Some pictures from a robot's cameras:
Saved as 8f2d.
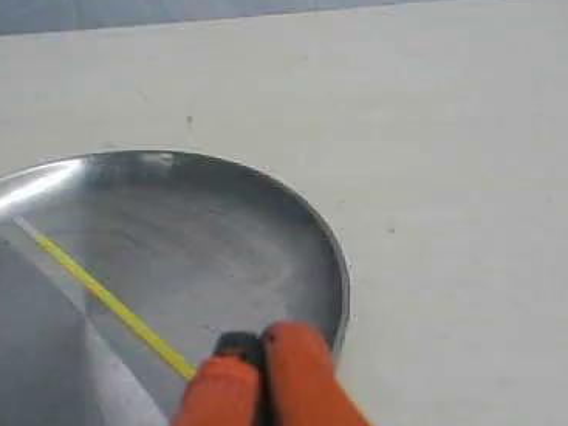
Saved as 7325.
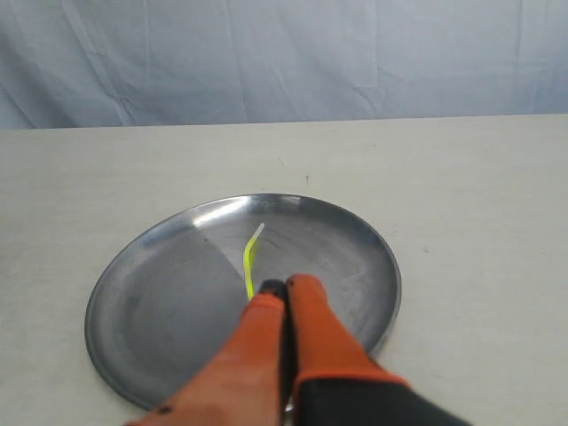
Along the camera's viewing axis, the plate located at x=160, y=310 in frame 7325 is 36.8 cm out.
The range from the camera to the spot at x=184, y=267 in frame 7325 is 41.1 cm.
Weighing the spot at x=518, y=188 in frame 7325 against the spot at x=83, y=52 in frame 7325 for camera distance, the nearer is the spot at x=518, y=188 in frame 7325.
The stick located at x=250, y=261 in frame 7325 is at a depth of 41.1 cm.
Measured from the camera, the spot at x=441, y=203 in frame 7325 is 46.5 cm away.
